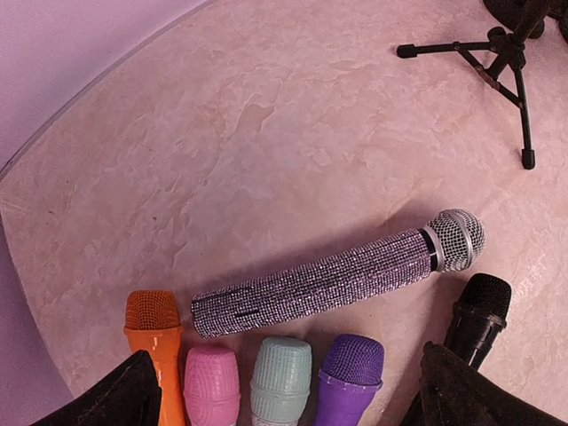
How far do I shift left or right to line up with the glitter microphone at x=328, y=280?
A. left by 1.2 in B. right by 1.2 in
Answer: B.
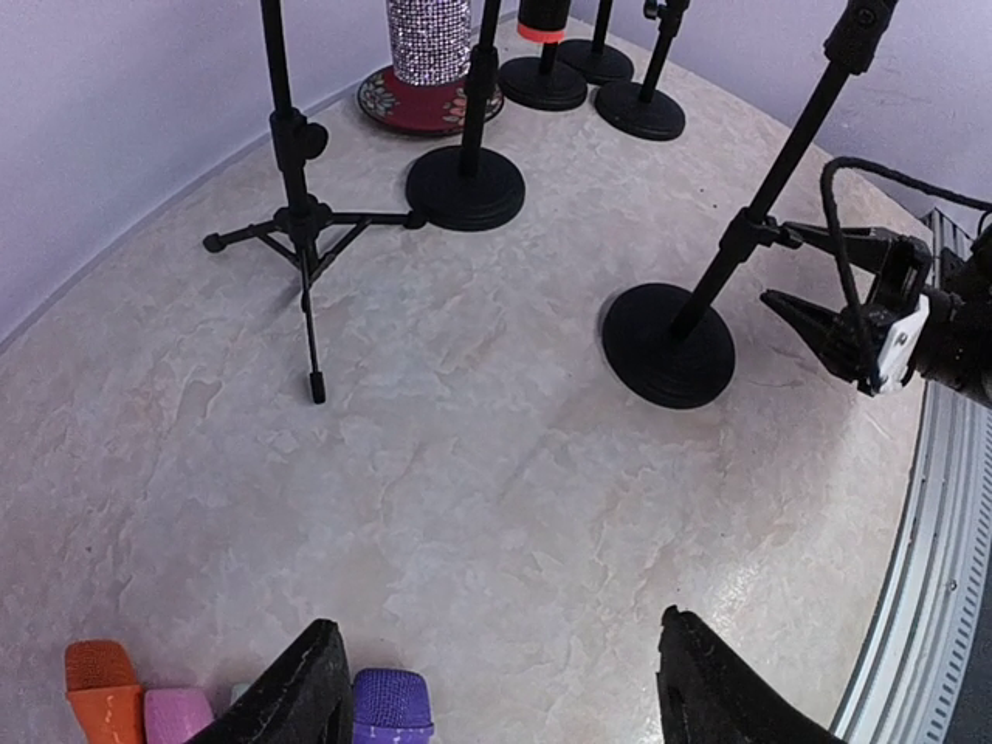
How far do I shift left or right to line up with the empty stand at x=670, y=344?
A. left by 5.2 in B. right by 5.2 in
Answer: B.
